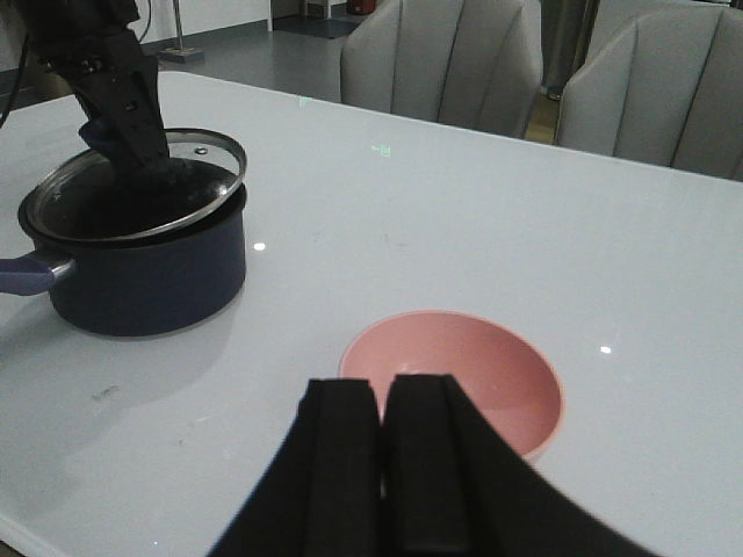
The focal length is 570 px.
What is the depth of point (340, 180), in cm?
73.0
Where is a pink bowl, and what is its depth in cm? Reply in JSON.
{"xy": [506, 377], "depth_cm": 39.0}
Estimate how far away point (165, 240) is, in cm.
41.5
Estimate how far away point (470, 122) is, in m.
1.374
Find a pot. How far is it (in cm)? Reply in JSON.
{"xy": [148, 273], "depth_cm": 41.6}
